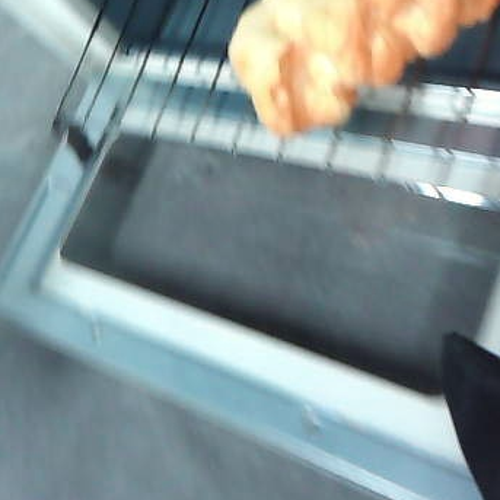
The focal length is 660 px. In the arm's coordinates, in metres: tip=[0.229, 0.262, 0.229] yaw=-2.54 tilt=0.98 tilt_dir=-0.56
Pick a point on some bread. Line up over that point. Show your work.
Bread: pixel (369, 5)
Where the gripper would land: (421, 462)
Gap right in the image ≈ 0.027 m, after correcting for the viewing angle (in raw pixels, the point is left of the landing spot)
Gap up in the image ≈ 0.140 m
Image right, in the arm's axes = (cos(yaw), sin(yaw)) = (cos(-2.54), sin(-2.54)) = (-0.824, -0.566)
Image up, in the arm's axes = (-sin(yaw), cos(yaw)) = (0.566, -0.824)
Move = gap right × image right + gap up × image up = 0.027 × (-0.824, -0.566) + 0.140 × (0.566, -0.824) = (0.057, -0.131) m
New position = tip + move = (0.229, 0.262) + (0.057, -0.131) = (0.286, 0.131) m
Length of the move = √(0.057² + (-0.131)²) = 0.143 m
Lined up before moving (within 0.02 m)? 0.143 ≥ 0.02, so no
